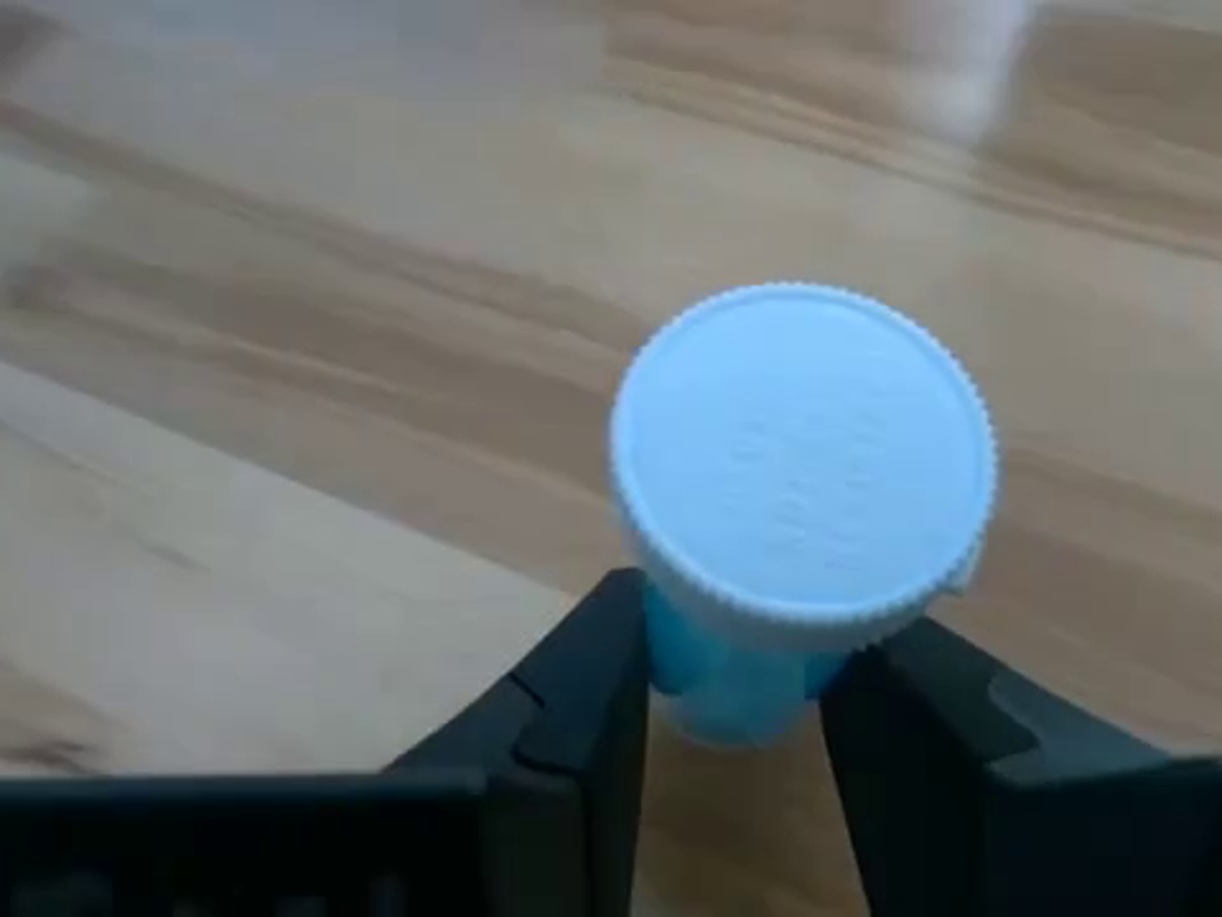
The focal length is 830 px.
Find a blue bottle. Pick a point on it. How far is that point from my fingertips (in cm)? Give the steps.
Where the fingertips would meet: at (736, 602), depth ≈ 10.9 cm
Blue bottle: at (803, 510), depth ≈ 5.5 cm
Forward = object depth - fingertip depth = 5.5 - 10.9 = -5.4 cm
Right of the fingertips ≈ -0.1 cm
Down from the fingertips ≈ -1.5 cm
Straight-line distance = √(forward² + right² + down²) = √((-5.4)² + (-0.1)² + (-1.5)²) = 5.6 cm
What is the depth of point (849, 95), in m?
0.177
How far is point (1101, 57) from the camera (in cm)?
17.8
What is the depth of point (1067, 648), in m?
0.121
